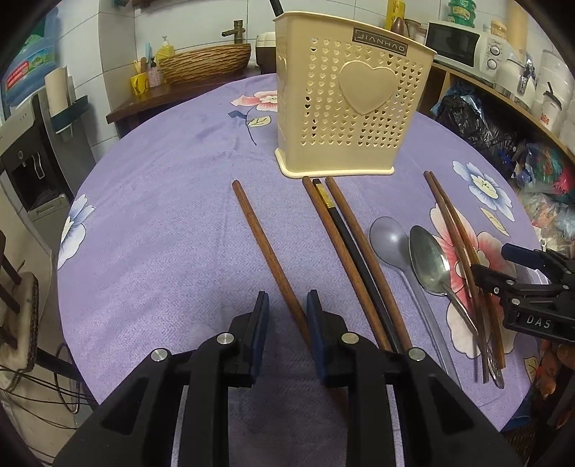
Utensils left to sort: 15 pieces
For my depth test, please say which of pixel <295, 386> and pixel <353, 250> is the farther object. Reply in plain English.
Depth comparison of pixel <295, 386> and pixel <353, 250>: the farther is pixel <353, 250>.

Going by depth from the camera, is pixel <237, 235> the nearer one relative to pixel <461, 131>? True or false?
true

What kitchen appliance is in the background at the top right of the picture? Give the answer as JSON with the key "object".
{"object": "microwave"}

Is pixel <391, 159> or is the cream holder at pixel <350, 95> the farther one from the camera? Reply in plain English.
Of pixel <391, 159> and the cream holder at pixel <350, 95>, the one with the larger depth is pixel <391, 159>.

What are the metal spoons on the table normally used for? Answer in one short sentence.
They are normally used for eating, stirring or serving food.

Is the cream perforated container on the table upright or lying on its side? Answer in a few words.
Standing upright

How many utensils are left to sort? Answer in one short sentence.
There are 15 pieces left to sort.

